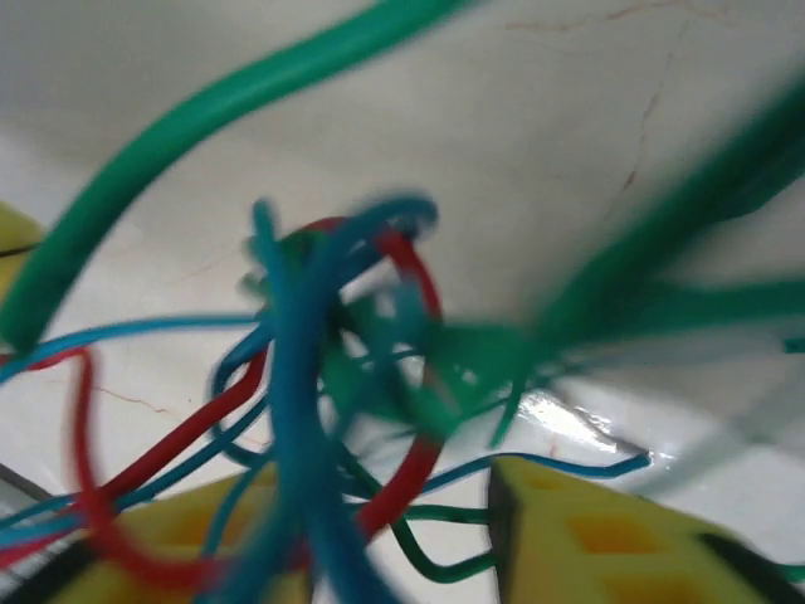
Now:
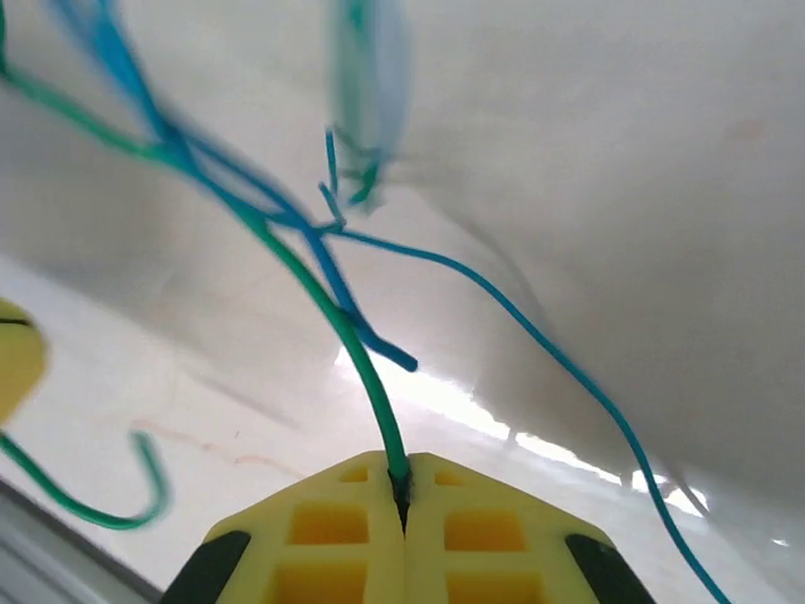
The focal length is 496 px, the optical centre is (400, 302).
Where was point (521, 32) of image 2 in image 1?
[445, 71]
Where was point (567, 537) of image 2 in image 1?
on the gripper
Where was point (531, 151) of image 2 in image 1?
[449, 178]
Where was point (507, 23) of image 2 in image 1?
[433, 61]
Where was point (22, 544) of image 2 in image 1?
out of view
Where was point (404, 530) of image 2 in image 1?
on the gripper
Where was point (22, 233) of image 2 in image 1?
out of view
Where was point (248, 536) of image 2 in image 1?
on the gripper
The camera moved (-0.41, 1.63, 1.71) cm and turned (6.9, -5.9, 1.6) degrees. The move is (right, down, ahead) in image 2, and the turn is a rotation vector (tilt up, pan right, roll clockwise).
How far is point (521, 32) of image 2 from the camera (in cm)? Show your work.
Same point in image 1: (445, 71)
Lens distortion: small
Corrected for the turn = (445, 71) rotated by (-6.9, 5.9, -1.6) degrees = (488, 136)
Disparity in y = 136 - 32 = 104 px
Pixels from centre = 136 - 302 = -166 px
Depth = (focal length * move down - pixels from centre * move ahead) / disparity = (496 * 1.63 - (-166) * 1.71) / 104 = (808.48 - (-283.86)) / 104 = 1092.34 / 104 = 10.5 cm
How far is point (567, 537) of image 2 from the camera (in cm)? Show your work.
Same point in image 1: it moves with the camera, so can't triangulate
Depth by eye ≈ 6.2 cm
